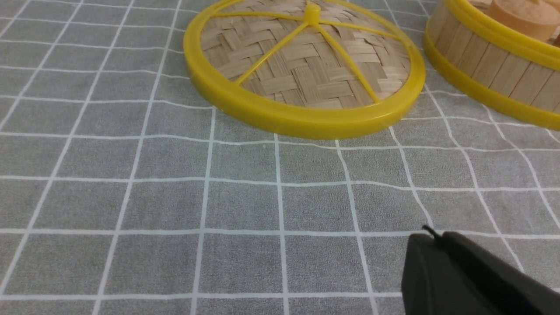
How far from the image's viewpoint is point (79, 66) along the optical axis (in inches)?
13.11

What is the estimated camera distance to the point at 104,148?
0.895ft

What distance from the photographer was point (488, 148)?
1.055ft

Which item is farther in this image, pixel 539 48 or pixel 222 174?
pixel 539 48

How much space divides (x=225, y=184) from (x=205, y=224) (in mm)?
34

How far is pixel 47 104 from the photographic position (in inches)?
11.67

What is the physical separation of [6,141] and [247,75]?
6.83 inches

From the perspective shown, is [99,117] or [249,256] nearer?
[249,256]

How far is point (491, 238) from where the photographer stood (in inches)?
10.19

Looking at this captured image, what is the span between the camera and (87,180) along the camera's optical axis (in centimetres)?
25.2

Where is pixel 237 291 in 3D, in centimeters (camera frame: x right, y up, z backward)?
(-2.4, -7.0, -21.4)

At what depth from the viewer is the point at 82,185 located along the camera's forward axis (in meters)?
0.249

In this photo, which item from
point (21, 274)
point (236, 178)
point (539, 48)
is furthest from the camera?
point (539, 48)

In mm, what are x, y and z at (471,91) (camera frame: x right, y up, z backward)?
(176, 66, -367)

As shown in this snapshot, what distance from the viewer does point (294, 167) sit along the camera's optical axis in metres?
0.282

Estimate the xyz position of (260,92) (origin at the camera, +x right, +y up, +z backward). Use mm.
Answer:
(-17, 54, -306)

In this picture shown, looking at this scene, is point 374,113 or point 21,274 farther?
point 374,113

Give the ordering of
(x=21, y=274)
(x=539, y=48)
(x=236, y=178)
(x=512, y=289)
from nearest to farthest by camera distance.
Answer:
(x=512, y=289) → (x=21, y=274) → (x=236, y=178) → (x=539, y=48)

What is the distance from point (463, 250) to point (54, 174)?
245 mm

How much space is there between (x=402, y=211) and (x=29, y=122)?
10.53 inches

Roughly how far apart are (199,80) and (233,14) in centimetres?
9.1

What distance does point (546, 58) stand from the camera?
1.034ft

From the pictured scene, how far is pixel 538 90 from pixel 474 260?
0.997 ft
